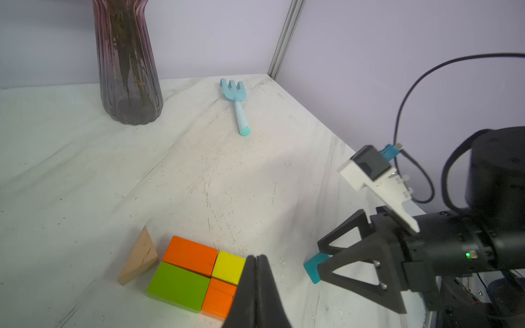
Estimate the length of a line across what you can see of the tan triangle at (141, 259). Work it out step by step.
Physical span: about 2.9 cm
Endpoints: (130, 254), (153, 265)
Apparent span = sqrt((153 - 130)^2 + (265 - 254)^2) = 25 px
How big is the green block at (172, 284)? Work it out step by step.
Physical span: about 6.0 cm
Endpoints: (153, 278), (205, 296)
Apparent span = sqrt((205 - 153)^2 + (296 - 278)^2) = 55 px
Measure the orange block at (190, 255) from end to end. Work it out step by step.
Physical span: about 5.9 cm
Endpoints: (168, 247), (214, 264)
Apparent span = sqrt((214 - 168)^2 + (264 - 247)^2) = 49 px
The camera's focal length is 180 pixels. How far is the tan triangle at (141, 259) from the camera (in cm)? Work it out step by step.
Depth = focal length * physical span / apparent span = 180 * 2.9 / 25 = 20.9 cm
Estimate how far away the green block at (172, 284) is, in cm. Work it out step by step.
Depth = focal length * physical span / apparent span = 180 * 6.0 / 55 = 19.6 cm
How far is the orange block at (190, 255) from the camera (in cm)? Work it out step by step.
Depth = focal length * physical span / apparent span = 180 * 5.9 / 49 = 21.7 cm
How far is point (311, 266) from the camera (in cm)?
29.3
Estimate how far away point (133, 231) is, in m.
0.25
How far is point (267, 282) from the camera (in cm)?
7.4
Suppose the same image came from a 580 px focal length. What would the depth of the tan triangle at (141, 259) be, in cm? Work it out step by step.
Depth = focal length * physical span / apparent span = 580 * 2.9 / 25 = 67.3 cm
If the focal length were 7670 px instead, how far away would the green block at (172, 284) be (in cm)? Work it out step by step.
Depth = focal length * physical span / apparent span = 7670 * 6.0 / 55 = 836.7 cm
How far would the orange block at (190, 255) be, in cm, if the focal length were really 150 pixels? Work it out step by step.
Depth = focal length * physical span / apparent span = 150 * 5.9 / 49 = 18.1 cm
